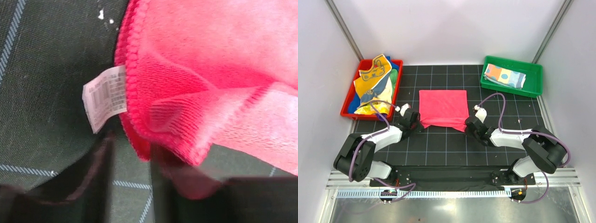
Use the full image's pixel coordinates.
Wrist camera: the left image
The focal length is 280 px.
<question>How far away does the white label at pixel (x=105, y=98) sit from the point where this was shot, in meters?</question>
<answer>approximately 0.137 meters</answer>
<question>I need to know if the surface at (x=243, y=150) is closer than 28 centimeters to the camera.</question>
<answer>yes</answer>
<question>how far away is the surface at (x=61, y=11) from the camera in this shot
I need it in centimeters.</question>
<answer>approximately 12.4 centimeters</answer>
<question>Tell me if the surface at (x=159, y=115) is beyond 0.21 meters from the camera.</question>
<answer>no</answer>
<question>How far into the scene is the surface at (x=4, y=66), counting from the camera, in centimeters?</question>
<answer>approximately 12.0 centimeters</answer>
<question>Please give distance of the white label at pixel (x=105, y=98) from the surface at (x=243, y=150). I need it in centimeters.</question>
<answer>approximately 9.3 centimeters</answer>
